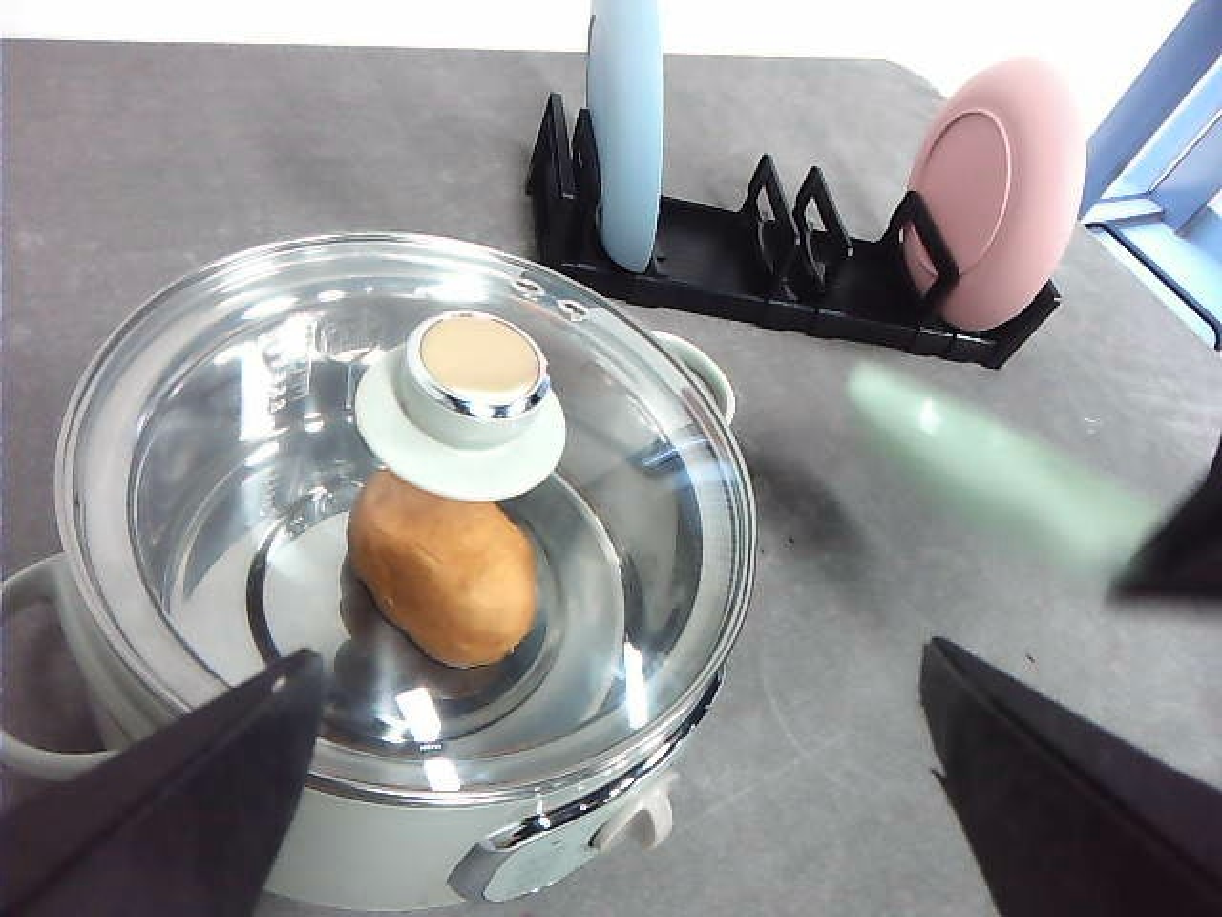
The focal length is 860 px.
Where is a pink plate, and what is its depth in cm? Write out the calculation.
Position in the image: (995, 191)
Edge pixels: (976, 75), (1029, 304)
Size in pixels = √((1029 − 976)² + (304 − 75)²) = 235 px
Actual size ≈ 17.3 cm
Distance = focal length × actual size / size in pixels = 860 × 17.3 / 235 = 63.3 cm
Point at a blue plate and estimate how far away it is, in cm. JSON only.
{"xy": [623, 127], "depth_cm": 50.2}
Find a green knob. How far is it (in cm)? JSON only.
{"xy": [459, 398], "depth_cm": 26.7}
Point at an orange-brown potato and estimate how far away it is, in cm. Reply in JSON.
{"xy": [443, 568], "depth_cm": 33.4}
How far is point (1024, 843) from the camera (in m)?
0.098
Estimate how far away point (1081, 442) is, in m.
0.718
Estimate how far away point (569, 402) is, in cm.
40.6
